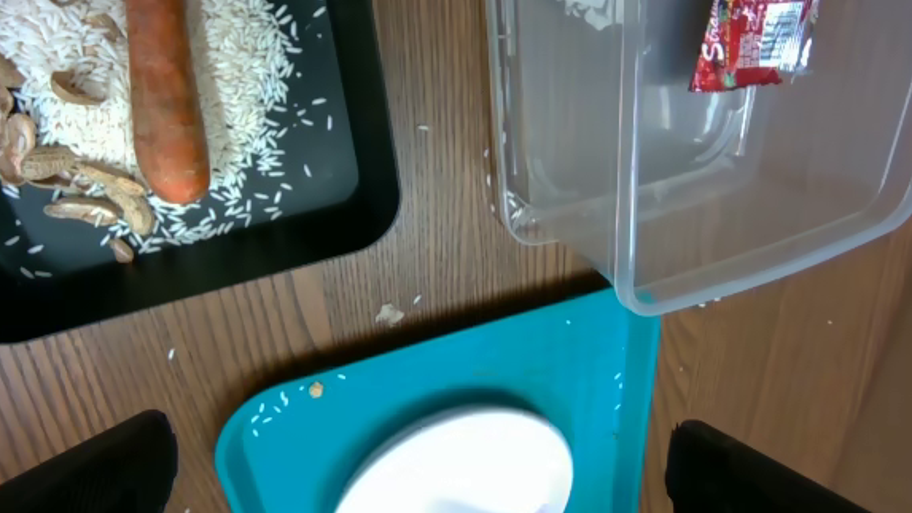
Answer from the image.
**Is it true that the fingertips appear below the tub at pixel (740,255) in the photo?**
yes

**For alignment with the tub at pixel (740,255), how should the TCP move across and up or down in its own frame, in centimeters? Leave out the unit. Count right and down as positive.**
15.5, 3.7

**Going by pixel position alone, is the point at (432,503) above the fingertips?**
no

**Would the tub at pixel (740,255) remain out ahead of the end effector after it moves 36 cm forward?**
no

